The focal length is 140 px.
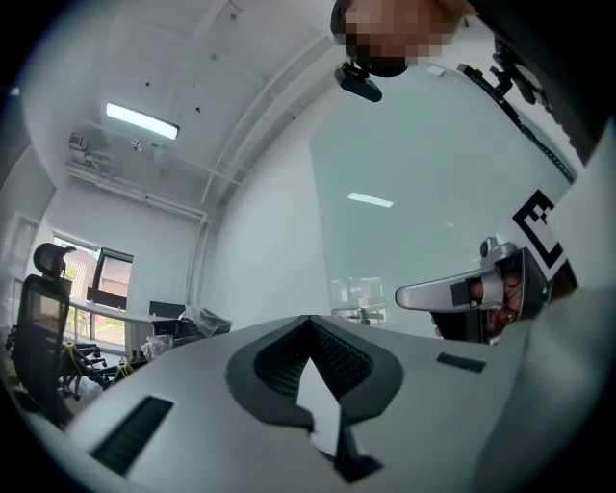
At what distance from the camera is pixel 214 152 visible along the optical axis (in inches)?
84.26

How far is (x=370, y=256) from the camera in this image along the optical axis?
1.631ft

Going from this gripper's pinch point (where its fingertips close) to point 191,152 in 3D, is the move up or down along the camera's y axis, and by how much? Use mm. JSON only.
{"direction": "up", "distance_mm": 1833}

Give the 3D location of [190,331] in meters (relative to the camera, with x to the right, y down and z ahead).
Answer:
(-0.975, 0.701, 0.910)

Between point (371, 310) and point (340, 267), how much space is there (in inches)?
8.54

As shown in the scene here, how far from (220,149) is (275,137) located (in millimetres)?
1055

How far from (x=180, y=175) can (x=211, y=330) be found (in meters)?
3.330

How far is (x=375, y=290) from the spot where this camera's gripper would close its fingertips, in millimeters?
422

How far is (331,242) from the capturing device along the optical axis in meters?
0.677

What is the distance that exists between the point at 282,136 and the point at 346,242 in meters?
2.053

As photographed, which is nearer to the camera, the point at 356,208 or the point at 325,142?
the point at 356,208

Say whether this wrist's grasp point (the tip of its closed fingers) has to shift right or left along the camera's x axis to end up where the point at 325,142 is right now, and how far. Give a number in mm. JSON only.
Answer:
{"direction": "right", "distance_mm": 112}

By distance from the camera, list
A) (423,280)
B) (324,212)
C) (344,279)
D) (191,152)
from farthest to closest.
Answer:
1. (191,152)
2. (324,212)
3. (344,279)
4. (423,280)

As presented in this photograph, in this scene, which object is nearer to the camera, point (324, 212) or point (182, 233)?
point (324, 212)

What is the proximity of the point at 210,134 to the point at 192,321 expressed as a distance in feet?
9.043

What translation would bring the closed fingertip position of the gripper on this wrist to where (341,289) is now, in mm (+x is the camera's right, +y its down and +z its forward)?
(130, 121, 471)

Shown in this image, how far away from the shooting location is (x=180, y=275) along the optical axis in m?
2.245

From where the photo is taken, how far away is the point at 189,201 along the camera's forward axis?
2.577 metres

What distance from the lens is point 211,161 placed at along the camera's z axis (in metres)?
2.284

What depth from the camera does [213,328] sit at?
0.951 metres

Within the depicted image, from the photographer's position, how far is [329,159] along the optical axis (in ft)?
2.581

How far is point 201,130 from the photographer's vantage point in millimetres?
1705

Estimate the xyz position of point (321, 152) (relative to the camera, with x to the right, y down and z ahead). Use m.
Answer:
(0.094, -0.633, 0.869)

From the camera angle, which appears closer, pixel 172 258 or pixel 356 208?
pixel 356 208

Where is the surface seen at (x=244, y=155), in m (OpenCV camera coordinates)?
(-1.057, -1.547, 2.102)

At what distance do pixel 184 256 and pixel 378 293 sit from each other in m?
3.313

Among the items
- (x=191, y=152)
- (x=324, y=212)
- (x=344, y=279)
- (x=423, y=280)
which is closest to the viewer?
(x=423, y=280)
